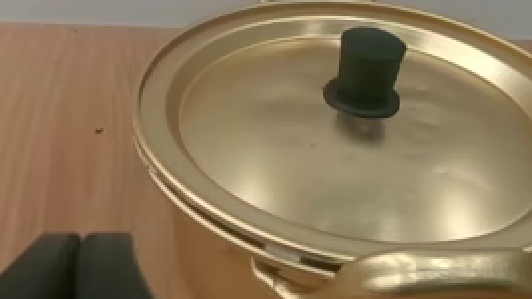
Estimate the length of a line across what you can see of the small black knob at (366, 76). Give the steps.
Actual span: about 3.2 cm
Endpoints: (354, 116), (382, 30)
Apparent span = sqrt((382 - 354)^2 + (116 - 30)^2) = 90 px
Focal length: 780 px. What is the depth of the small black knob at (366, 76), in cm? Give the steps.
Depth = focal length * actual span / apparent span = 780 * 3.2 / 90 = 27.7 cm
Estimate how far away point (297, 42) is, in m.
0.34
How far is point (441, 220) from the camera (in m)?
0.24
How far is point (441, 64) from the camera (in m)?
0.32
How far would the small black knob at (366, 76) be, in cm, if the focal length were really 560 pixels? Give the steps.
Depth = focal length * actual span / apparent span = 560 * 3.2 / 90 = 19.9 cm
